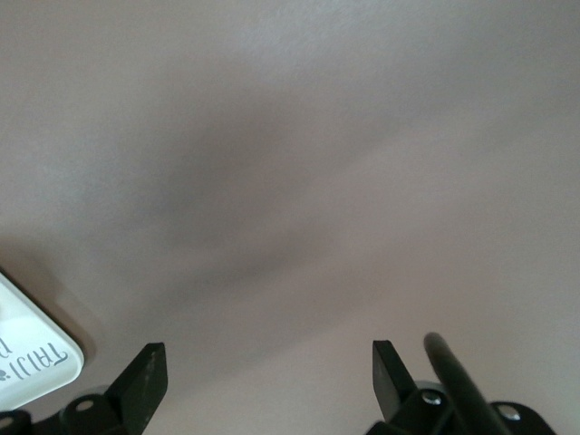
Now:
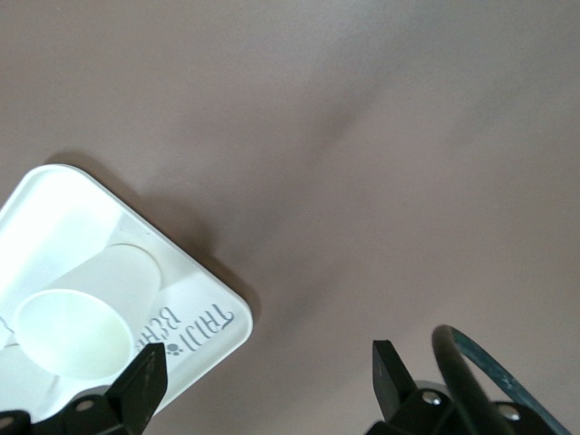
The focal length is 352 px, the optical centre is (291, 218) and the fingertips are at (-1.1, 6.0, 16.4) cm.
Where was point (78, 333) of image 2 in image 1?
out of view
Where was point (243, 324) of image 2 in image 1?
[74, 365]
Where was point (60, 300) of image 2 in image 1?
out of view
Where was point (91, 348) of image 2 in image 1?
out of view
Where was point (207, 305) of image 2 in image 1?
[42, 343]
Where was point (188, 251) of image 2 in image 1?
[29, 293]
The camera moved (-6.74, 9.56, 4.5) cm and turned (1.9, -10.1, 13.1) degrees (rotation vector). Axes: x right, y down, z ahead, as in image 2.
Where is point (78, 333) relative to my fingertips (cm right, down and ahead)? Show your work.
Same point in image 1: out of view, so can't triangulate
Estimated depth ≈ 26.1 cm
Right of the camera ≈ -16.0 cm
Down from the camera ≈ 8.6 cm
Offset = (right, down, depth) − fingertips = (-16.0, 8.6, 26.1) − (-1.1, 6.0, 16.4) = (-14.9, 2.6, 9.7) cm
Between the fingers? no
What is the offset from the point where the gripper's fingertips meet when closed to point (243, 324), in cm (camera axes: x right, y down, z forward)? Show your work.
Same point in image 1: (74, 365)
Lens distortion: small
Without the rotation = (74, 365) rotated by (-1.9, 10.1, -13.1) degrees = (185, 403)
Disparity in y = 403 − 324 = 79 px
Pixels from centre = 403 − 218 = 185 px
Depth = (focal length × move down − pixels from centre × move ahead) ÷ disparity = (352 × 9.56 − 185 × 4.5) ÷ 79 = (3365.12 − 832.5) ÷ 79 = 2532.62 ÷ 79 = 32.1 cm
Right of the camera = (x − centre x) × depth ÷ focal length = (243 − 291) × 32.1 ÷ 352 = -4.4 cm
Down from the camera = (y − centre y) × depth ÷ focal length = (324 − 218) × 32.1 ÷ 352 = 9.7 cm
Offset = (right, down, depth) − fingertips = (-4.4, 9.7, 32.1) − (-1.1, 6.0, 16.4) = (-3.3, 3.7, 15.7) cm
Between the fingers? no
